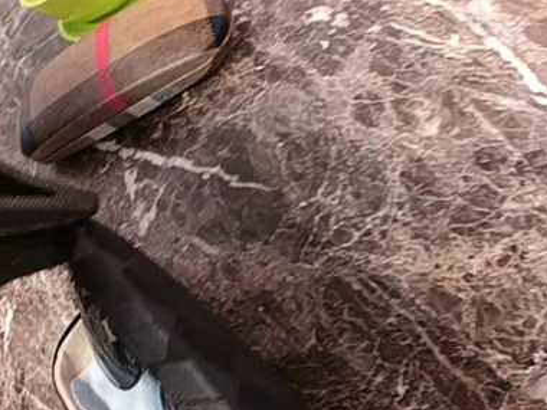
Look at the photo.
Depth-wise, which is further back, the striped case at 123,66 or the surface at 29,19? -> The surface at 29,19
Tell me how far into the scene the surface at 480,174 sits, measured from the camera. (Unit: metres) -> ~0.173 m
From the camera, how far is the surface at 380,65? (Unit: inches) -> ~8.4 in
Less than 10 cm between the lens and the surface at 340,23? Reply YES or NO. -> NO
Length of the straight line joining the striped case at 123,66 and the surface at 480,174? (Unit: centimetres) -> ~18.3 cm
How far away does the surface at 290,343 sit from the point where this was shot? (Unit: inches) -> ~7.2 in
